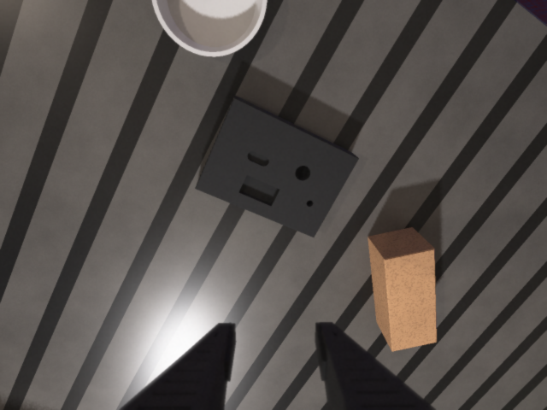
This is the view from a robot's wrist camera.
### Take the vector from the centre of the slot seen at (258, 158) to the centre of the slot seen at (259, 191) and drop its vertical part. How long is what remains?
1.1 inches.

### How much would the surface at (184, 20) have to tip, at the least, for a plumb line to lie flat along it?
90°.

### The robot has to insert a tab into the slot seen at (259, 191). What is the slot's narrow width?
0.6 inches.

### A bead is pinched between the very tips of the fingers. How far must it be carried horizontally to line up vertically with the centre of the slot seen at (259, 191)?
0.9 inches.

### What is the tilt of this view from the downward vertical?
22°.

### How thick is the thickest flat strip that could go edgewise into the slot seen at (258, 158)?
0.3 inches.

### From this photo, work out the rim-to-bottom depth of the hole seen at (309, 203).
0.4 inches.

